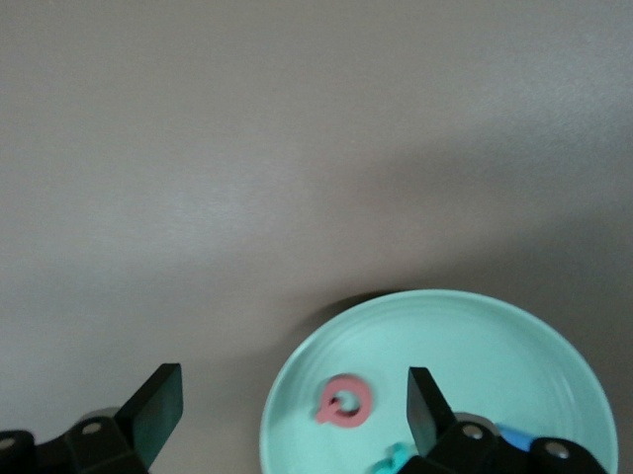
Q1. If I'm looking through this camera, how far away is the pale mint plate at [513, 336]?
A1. 0.221 metres

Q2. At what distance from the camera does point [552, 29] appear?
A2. 0.211 metres

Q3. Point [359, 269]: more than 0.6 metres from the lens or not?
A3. no

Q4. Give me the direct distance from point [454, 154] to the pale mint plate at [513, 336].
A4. 0.112 metres

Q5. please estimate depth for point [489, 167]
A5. 0.223 metres

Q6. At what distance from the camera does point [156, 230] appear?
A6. 0.250 metres

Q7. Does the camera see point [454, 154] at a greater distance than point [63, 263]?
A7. no

